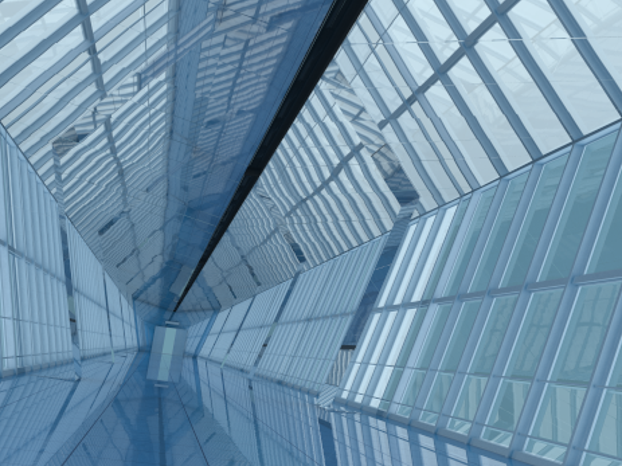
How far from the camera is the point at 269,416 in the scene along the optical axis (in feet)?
58.4

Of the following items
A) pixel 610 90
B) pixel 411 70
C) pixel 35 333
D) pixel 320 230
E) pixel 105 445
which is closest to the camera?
pixel 105 445

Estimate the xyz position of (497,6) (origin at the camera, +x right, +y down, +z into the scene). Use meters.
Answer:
(1.54, -1.85, 9.23)

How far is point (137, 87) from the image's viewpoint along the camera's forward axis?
15.0 m

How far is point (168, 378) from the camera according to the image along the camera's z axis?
104ft

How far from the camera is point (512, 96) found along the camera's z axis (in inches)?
524

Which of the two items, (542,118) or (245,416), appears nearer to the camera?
(542,118)

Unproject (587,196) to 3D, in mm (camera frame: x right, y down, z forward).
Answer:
(8388, -1077, 34735)

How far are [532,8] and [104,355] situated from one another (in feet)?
111

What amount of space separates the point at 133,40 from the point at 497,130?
5701 millimetres

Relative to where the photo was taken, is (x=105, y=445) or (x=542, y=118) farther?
(x=542, y=118)

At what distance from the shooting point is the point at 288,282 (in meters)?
59.0

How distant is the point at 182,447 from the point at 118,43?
462cm

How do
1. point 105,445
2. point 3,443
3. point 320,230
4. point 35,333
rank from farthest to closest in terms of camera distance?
point 320,230, point 35,333, point 105,445, point 3,443

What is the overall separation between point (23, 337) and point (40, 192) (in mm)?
2669

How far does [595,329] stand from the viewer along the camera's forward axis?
3158cm

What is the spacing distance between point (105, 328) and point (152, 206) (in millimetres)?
14358

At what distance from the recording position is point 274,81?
12.2m

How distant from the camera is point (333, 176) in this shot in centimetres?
1966

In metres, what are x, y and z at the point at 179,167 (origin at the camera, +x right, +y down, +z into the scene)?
(-2.32, -1.19, 20.54)

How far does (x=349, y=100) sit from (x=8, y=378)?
9.84 metres

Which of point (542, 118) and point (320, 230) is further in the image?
point (320, 230)

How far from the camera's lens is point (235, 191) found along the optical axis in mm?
22205
